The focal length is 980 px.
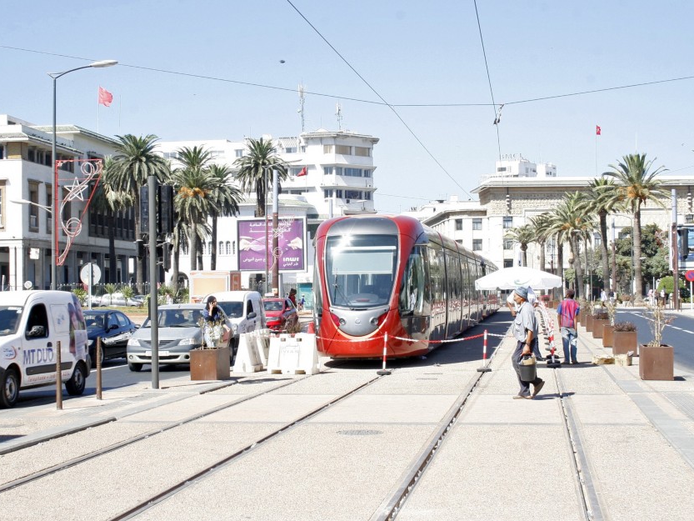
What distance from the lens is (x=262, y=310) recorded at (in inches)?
1182

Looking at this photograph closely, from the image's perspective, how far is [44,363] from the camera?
677 inches

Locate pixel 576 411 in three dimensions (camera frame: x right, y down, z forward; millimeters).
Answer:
(3346, 2203, 14417)

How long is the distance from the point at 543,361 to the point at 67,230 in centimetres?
2506

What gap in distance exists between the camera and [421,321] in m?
24.1

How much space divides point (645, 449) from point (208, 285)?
43.1 m

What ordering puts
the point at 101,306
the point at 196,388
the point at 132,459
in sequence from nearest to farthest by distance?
1. the point at 132,459
2. the point at 196,388
3. the point at 101,306

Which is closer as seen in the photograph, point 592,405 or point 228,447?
point 228,447

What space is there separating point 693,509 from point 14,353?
1188cm

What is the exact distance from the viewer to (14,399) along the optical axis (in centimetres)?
1620

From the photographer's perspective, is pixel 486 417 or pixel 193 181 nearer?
pixel 486 417

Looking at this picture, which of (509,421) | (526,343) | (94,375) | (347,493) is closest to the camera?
(347,493)

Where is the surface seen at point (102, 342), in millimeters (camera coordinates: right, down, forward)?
(-6574, 2199, 26421)

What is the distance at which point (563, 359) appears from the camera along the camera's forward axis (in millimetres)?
25634

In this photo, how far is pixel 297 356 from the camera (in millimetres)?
22082

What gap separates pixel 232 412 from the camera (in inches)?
580

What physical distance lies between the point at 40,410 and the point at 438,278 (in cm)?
1414

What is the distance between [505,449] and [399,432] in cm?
186

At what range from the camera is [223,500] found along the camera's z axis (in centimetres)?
811

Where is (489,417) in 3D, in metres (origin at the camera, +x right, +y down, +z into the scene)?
(2.00, 2.20, 13.84)

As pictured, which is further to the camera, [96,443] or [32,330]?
[32,330]

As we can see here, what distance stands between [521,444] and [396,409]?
391 centimetres

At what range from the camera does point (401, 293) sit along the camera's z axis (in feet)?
74.8
